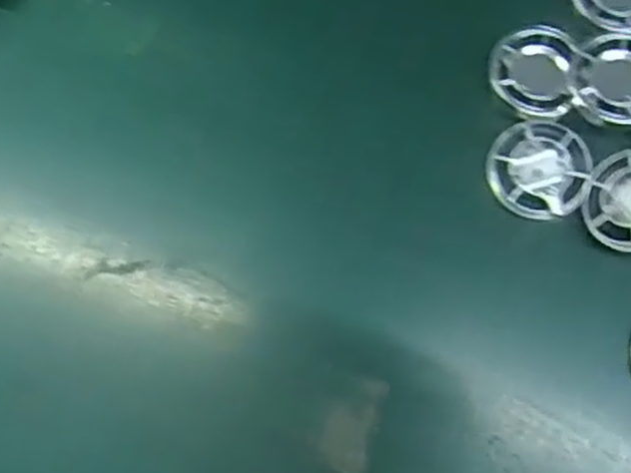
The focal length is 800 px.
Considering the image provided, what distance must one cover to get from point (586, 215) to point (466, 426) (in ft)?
0.31

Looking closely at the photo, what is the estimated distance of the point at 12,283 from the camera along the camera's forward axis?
1.059 feet

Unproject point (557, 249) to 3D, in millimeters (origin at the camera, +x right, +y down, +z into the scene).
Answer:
(95, 5, 312)

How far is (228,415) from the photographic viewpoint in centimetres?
31.0

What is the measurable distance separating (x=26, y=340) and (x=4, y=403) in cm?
2.5

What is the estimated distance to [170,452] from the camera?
30.9 cm

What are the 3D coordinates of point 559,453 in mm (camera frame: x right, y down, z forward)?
(91, 81, 296)

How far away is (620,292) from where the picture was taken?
301 mm

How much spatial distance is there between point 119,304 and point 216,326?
0.131 feet

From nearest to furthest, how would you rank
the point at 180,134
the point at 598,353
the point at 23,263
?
the point at 598,353 → the point at 23,263 → the point at 180,134

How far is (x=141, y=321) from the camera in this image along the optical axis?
31.7 centimetres

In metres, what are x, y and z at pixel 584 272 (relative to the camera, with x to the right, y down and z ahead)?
(0.104, 0.014, 0.305)

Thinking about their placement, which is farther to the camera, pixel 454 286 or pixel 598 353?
pixel 454 286

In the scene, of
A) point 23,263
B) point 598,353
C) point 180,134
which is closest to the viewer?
point 598,353

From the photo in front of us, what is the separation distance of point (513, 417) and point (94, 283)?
0.17 metres

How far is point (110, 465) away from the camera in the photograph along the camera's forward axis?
309 millimetres

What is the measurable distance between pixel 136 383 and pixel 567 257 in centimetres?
17.6

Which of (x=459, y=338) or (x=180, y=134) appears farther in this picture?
(x=180, y=134)

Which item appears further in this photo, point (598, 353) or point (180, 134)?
point (180, 134)

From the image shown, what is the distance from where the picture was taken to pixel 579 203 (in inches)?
12.11

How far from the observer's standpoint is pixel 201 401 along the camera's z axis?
0.31m

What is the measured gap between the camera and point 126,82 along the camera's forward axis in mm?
371

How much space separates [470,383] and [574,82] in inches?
4.96
